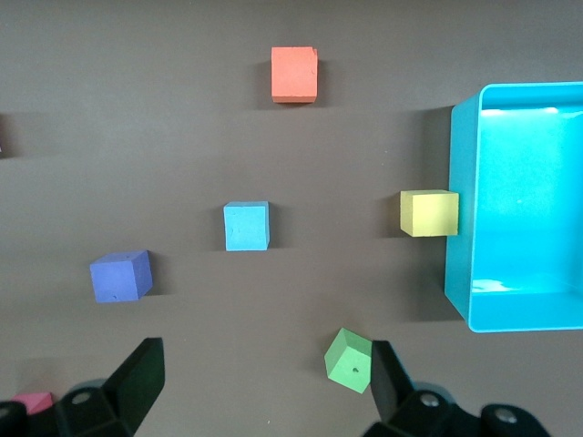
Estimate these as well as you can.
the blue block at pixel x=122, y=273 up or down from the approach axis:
down
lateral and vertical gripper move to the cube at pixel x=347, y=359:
9.4 centimetres to the right, 18.7 centimetres down
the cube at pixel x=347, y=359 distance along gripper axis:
33.7 centimetres
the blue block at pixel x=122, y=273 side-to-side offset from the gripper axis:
23.0 centimetres to the left
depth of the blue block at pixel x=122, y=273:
50.0 centimetres
